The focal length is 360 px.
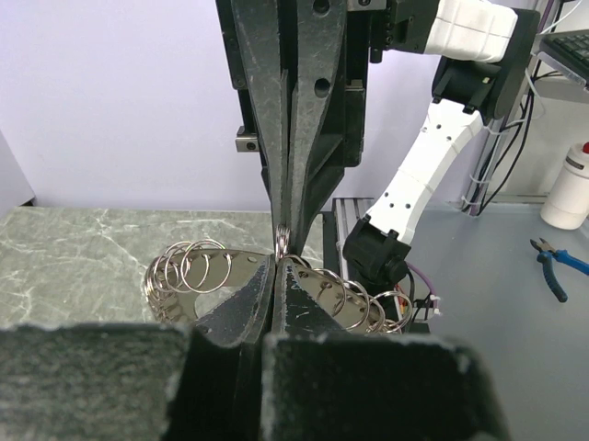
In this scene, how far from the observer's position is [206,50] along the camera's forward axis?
0.646 m

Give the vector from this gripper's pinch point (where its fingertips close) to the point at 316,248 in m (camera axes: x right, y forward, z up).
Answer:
(0.050, 0.551, -0.032)

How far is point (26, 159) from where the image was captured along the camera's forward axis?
0.796 meters

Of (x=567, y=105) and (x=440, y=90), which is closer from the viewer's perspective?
(x=440, y=90)

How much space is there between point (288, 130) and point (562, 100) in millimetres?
682

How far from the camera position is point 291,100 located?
0.167 metres

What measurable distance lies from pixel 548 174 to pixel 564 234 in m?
0.144

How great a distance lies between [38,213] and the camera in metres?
0.793

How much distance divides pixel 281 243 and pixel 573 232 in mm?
812

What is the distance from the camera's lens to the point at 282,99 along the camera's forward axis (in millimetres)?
163

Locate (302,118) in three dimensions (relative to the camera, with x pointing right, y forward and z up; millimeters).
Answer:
(4, 162, 47)

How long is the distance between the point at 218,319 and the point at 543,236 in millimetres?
822

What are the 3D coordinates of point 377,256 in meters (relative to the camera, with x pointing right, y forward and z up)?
(0.114, 0.485, -0.046)

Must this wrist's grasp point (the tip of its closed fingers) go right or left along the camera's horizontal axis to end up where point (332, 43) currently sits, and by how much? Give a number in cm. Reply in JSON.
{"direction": "right", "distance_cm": 2.3}

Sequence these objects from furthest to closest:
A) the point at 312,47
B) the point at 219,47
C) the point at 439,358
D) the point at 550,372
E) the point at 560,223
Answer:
1. the point at 560,223
2. the point at 219,47
3. the point at 550,372
4. the point at 312,47
5. the point at 439,358

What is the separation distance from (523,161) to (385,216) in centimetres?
47.1

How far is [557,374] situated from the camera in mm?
489

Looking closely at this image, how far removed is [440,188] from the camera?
79.5 centimetres

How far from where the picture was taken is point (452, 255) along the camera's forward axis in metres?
0.677

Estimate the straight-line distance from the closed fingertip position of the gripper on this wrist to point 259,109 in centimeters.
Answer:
7.2

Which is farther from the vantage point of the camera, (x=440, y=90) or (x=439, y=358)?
(x=440, y=90)

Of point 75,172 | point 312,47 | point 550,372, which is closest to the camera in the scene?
point 312,47

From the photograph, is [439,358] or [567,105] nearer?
[439,358]

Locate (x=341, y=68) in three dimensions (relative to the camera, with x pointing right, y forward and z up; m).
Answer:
(0.023, 0.170, 0.073)

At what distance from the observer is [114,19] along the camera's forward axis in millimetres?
622

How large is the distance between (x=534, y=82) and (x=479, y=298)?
0.392 m

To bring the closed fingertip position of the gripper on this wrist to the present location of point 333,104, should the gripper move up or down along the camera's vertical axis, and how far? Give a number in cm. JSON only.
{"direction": "up", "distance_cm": 7.8}
